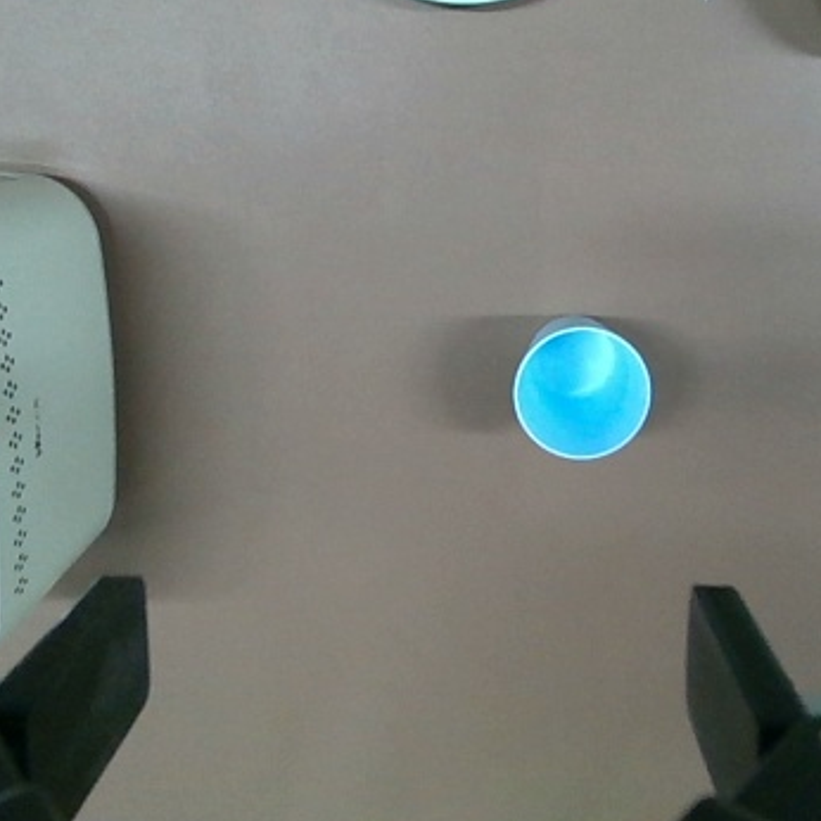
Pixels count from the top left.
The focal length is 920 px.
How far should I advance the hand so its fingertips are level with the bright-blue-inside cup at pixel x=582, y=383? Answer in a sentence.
Moving straight along its axis, the tool tip reaches the level of the bright-blue-inside cup at pixel x=582, y=383 after 424 mm.
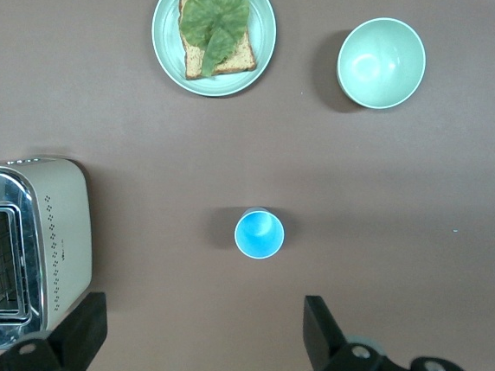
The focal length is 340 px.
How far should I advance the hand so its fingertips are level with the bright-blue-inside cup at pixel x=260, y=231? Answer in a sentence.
Moving straight along its axis, the tool tip reaches the level of the bright-blue-inside cup at pixel x=260, y=231 after 429 mm.
